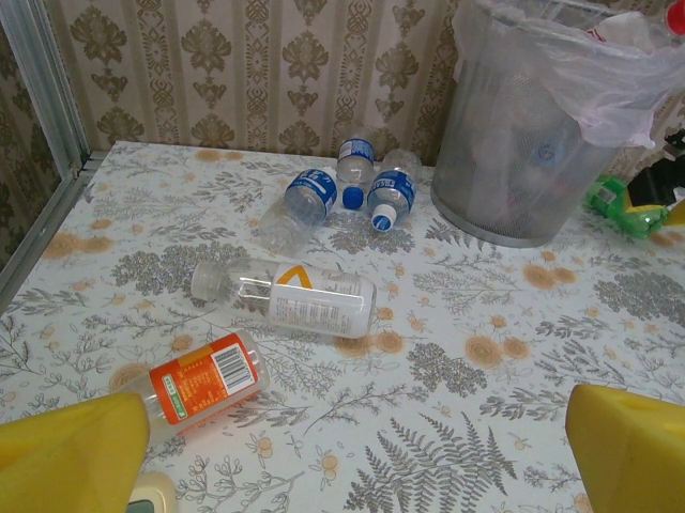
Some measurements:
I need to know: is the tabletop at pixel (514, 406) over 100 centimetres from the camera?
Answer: No.
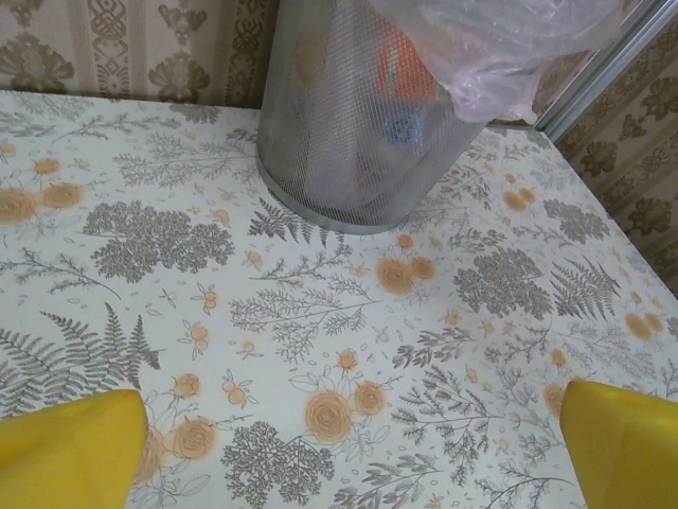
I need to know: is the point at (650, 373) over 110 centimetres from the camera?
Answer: No.
